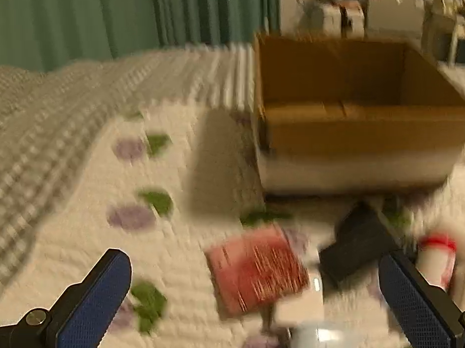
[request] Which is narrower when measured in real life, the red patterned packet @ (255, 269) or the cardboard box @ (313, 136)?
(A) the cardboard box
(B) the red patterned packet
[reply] (B)
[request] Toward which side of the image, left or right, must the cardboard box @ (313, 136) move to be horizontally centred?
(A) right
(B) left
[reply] (B)
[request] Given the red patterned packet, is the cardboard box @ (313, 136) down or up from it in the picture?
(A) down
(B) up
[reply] (B)
